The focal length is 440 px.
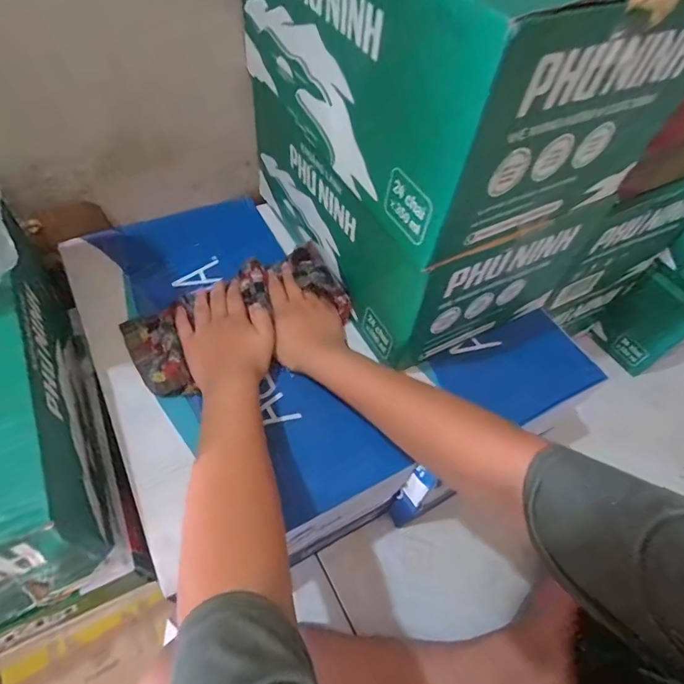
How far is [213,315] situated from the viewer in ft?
1.689

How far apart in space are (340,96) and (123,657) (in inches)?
25.27

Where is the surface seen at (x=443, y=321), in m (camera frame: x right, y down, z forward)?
(0.107, -0.021, 0.468)

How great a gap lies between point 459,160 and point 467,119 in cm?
2.6

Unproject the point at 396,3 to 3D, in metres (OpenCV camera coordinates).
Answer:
(0.035, -0.217, 0.283)

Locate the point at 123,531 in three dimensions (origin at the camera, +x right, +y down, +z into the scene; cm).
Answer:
(-22.4, 19.4, 45.2)

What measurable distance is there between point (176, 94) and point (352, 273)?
0.310 metres

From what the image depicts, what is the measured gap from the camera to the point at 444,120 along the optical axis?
285 mm

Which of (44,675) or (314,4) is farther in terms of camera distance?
(44,675)

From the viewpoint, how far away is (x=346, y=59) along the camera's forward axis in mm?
350

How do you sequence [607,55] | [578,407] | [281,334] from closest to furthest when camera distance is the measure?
[607,55], [281,334], [578,407]

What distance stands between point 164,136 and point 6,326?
0.312 meters

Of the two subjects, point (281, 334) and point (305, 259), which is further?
point (305, 259)

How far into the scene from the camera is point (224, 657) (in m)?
0.220

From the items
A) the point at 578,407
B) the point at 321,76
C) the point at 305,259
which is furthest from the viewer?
the point at 578,407

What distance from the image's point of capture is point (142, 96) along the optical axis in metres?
0.526

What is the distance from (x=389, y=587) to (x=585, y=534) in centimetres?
38.9

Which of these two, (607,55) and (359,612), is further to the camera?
(359,612)

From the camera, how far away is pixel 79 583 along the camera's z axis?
409mm

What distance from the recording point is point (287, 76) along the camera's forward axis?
45.2cm

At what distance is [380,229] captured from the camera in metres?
0.402

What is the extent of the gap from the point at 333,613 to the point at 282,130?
0.600 meters

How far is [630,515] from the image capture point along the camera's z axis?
26.3 cm
